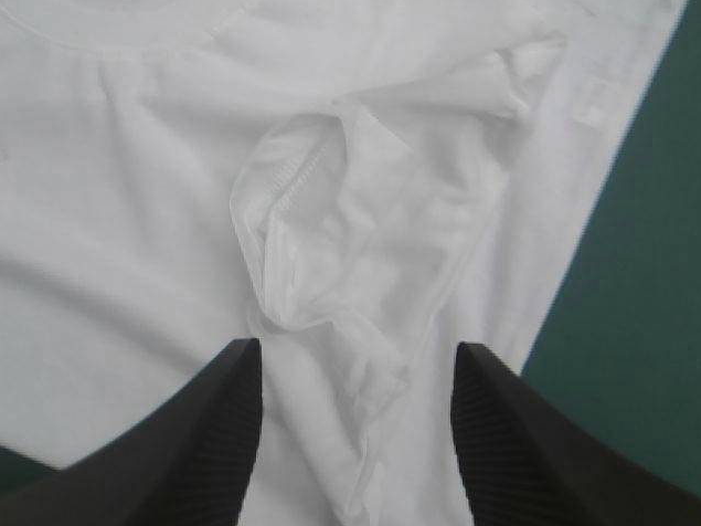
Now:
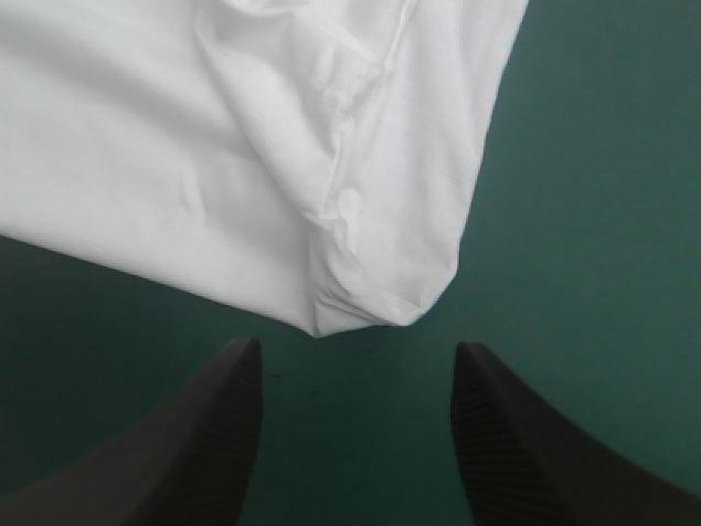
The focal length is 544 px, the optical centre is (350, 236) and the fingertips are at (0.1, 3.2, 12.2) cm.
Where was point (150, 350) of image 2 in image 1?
out of view
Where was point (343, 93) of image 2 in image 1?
[372, 405]
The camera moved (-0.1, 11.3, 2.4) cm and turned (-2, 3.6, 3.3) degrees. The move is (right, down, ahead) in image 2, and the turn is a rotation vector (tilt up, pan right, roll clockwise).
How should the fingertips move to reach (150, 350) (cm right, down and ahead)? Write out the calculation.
In image 1: out of view, so can't triangulate
Depth ≈ 24.4 cm
Right of the camera = (x − centre x) × depth / focal length = (150 − 350) × 24.4 / 544 = -9.0 cm
Down from the camera = (y − centre y) × depth / focal length = (350 − 236) × 24.4 / 544 = 5.1 cm
From the fingertips = (right, down, depth) − fingertips = (-9.0, 5.1, 24.4) − (0.1, 3.2, 12.2) = (-9.1, 1.9, 12.2) cm
Is that point where the fingertips would close? no
